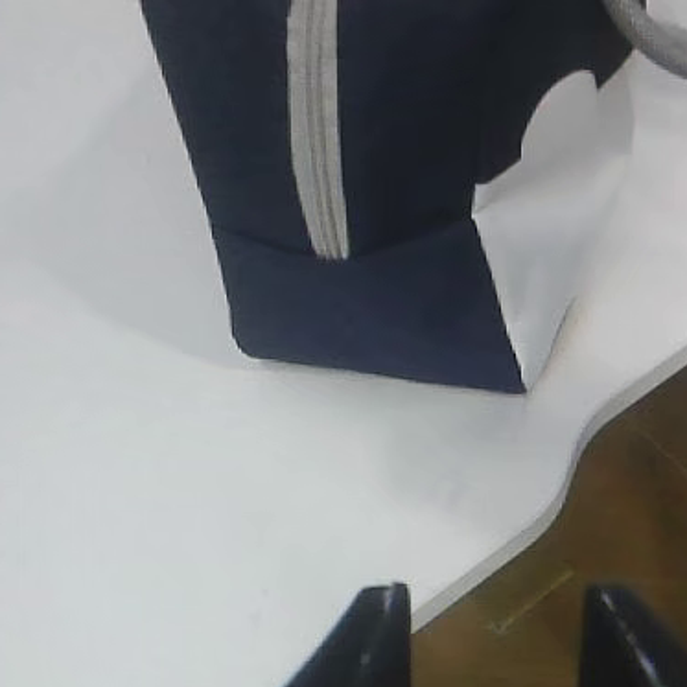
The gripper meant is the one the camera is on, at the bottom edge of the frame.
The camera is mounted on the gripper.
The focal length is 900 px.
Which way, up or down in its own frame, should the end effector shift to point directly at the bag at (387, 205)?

Up.

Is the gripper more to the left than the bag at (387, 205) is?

no

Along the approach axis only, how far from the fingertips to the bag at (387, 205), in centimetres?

21.6 centimetres forward.

